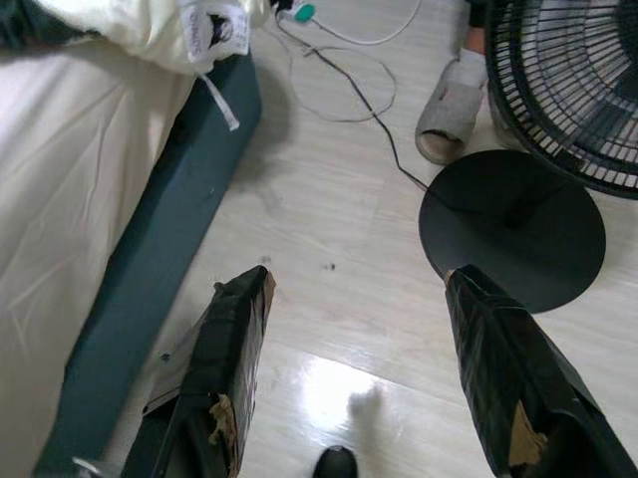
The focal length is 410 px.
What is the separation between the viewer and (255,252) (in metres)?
0.782

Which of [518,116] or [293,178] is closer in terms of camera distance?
[518,116]

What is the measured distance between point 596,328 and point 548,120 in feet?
1.408

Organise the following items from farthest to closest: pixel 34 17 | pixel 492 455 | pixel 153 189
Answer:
pixel 153 189
pixel 34 17
pixel 492 455

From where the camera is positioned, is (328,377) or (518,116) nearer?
(518,116)

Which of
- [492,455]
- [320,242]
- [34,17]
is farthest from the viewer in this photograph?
[320,242]

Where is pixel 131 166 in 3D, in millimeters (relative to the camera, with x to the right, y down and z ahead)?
(-236, -84, 507)

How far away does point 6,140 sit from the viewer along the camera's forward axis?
37.9 cm

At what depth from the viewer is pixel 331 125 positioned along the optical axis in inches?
34.45

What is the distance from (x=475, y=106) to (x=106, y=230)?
28.06 inches

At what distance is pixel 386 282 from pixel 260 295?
2.158 ft

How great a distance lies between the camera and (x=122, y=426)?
0.680 m

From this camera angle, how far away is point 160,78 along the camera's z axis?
1.666 feet

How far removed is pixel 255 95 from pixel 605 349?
798 millimetres

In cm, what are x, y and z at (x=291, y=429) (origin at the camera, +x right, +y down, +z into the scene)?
(-4.3, 32.2, 65.5)

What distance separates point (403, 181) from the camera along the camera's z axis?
805 mm

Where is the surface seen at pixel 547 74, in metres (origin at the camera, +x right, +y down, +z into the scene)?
(0.237, -0.164, 0.410)

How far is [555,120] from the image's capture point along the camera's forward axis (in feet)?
1.387

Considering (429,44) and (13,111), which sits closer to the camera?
(13,111)

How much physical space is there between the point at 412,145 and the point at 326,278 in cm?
33.3

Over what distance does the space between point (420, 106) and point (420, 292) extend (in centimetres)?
41.3

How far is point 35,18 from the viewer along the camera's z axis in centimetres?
37.8

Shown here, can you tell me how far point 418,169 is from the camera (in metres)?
0.812
